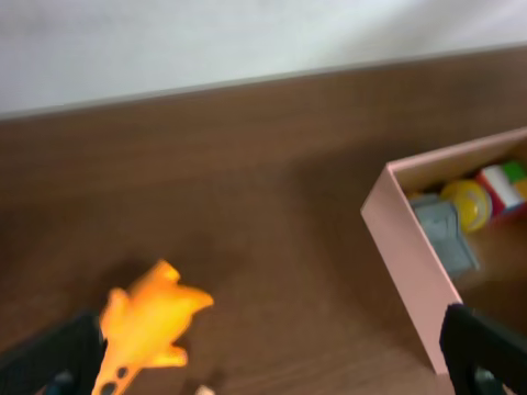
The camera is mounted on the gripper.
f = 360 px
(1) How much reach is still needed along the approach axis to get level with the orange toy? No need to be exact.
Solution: about 16 centimetres
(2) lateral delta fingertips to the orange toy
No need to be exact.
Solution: left: 11 centimetres
